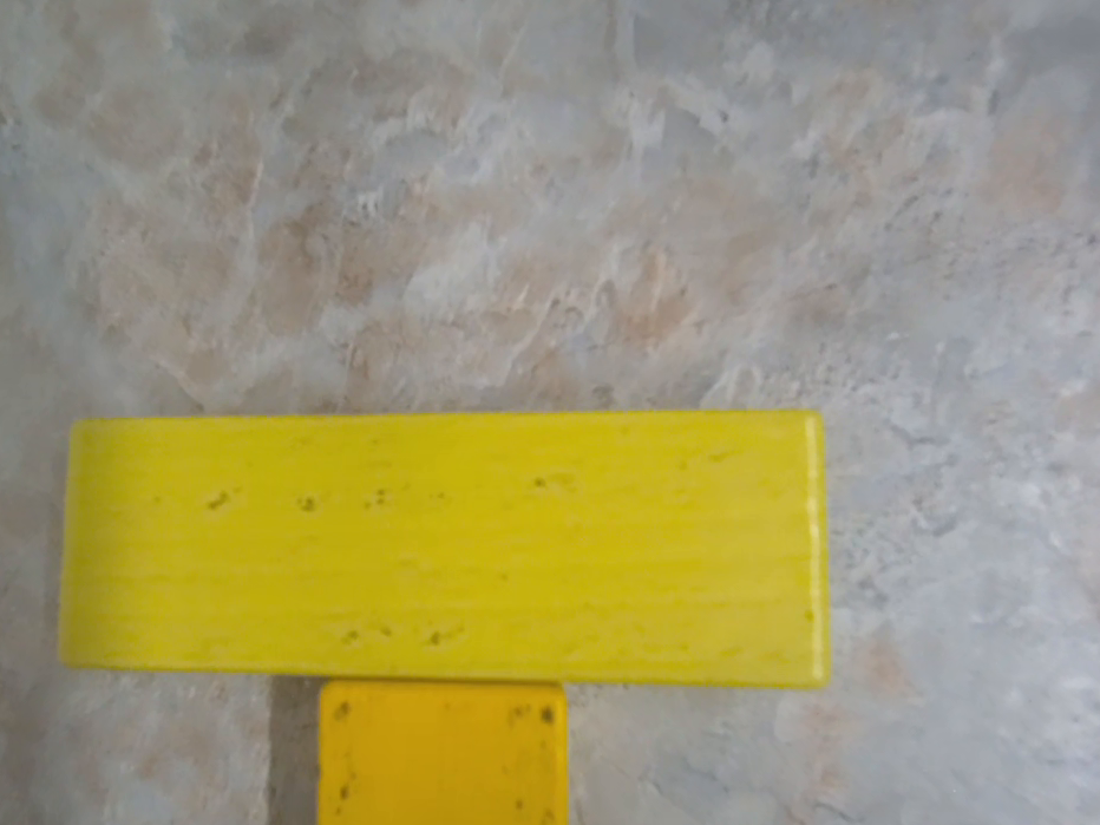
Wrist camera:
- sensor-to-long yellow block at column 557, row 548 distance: 86 millimetres.
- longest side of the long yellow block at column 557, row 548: 87 millimetres.
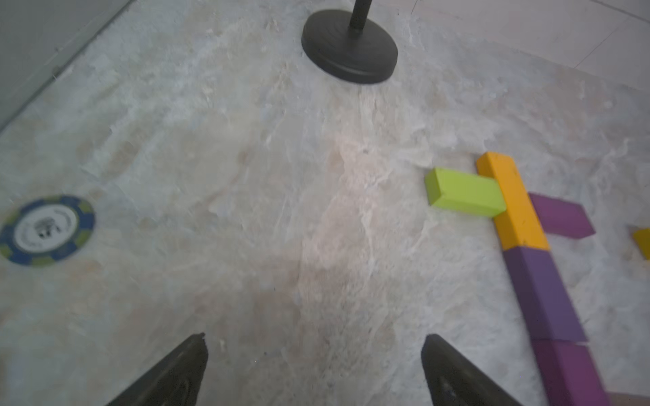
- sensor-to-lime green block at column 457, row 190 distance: 187 millimetres.
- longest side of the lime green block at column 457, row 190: 67 millimetres.
